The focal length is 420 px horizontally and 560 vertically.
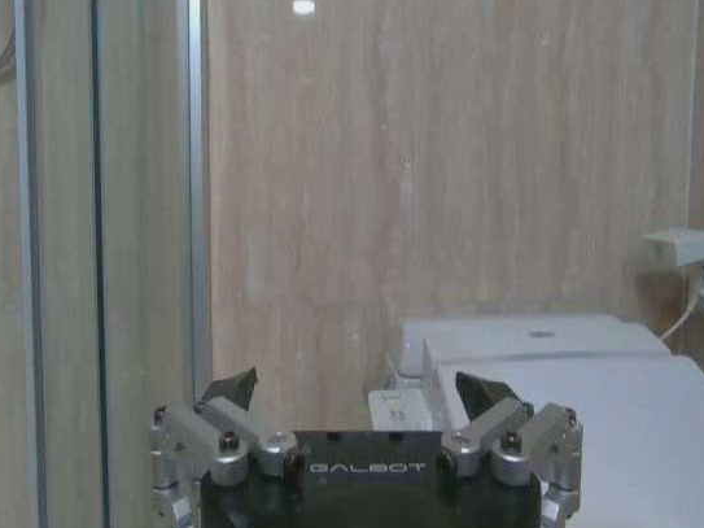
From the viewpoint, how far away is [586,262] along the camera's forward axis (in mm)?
950

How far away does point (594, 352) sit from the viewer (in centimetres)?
64.7

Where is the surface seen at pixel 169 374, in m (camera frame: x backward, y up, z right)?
(-0.750, -0.147, -0.328)

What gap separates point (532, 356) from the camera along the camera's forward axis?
63.7 cm

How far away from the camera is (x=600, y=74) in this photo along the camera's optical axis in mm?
934

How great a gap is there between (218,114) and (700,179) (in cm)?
106.3

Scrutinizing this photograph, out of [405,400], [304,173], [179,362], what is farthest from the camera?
[304,173]

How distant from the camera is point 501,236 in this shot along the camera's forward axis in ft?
3.062

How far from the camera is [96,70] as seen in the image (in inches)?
19.38

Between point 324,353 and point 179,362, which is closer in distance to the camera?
point 179,362

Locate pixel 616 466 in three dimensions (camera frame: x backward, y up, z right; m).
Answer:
(-0.498, -0.174, 0.304)

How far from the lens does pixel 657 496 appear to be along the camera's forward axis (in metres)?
0.470

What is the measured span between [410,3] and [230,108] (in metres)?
0.413

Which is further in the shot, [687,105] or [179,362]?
[687,105]

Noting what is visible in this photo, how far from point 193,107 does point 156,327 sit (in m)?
0.326

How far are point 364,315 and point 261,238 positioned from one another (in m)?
0.247

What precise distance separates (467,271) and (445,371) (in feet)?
1.145

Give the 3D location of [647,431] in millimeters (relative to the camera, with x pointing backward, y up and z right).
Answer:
(-540, -156, 368)

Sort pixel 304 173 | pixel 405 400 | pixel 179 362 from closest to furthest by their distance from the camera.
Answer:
pixel 405 400, pixel 179 362, pixel 304 173

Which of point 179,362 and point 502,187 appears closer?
point 179,362

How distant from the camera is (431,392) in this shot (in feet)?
2.104

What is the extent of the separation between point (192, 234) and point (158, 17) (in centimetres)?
30.4

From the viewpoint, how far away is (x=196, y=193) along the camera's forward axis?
808 millimetres
